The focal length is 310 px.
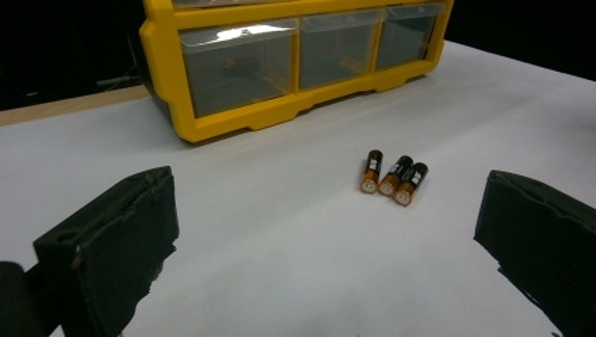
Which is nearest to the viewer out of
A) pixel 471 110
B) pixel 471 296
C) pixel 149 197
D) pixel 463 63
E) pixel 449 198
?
pixel 149 197

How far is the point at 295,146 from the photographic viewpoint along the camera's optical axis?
1.010ft

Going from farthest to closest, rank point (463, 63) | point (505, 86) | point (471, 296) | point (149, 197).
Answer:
point (463, 63) → point (505, 86) → point (471, 296) → point (149, 197)

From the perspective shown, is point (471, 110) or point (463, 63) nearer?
point (471, 110)

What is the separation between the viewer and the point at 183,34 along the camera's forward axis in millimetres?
243

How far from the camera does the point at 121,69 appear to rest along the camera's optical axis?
1546mm

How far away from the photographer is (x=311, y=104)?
0.356m

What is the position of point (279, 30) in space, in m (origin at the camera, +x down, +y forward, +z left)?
(-0.129, 0.284, 0.018)

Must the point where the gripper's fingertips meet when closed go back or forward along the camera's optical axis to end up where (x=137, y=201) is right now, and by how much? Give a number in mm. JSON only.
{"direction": "back", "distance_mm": 43}

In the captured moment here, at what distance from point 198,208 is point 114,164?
4.05 inches

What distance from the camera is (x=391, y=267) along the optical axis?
0.200 m

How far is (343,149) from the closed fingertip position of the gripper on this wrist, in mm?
199

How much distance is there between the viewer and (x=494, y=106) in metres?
0.399

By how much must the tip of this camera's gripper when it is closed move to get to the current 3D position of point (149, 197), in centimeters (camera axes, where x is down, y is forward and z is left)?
(0.0, -3.8, 4.6)

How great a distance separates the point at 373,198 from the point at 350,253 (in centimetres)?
6.1

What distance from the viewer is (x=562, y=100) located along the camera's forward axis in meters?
0.418

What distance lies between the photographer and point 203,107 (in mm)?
295

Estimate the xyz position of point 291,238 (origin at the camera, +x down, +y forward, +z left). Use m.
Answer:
(0.049, 0.217, 0.004)

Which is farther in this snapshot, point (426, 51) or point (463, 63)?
point (463, 63)

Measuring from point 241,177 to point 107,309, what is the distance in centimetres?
20.8

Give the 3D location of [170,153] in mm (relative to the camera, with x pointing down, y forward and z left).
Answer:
(-14, 291, 122)

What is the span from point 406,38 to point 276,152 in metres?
0.261

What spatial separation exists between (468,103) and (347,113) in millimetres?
170

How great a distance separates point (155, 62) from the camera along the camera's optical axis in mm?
237

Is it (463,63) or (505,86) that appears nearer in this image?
(505,86)

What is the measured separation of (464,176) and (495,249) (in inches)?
8.65

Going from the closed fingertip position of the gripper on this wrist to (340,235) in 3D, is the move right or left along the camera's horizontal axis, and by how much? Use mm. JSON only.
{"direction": "right", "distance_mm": 21}
